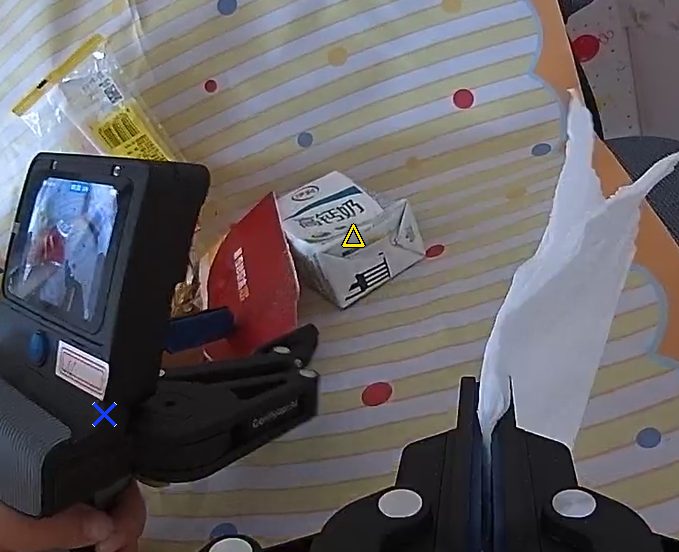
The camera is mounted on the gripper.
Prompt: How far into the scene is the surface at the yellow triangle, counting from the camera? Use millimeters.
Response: 305 millimetres

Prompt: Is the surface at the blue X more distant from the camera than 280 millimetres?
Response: No

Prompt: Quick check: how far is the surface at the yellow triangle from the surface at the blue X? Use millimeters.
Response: 188 millimetres

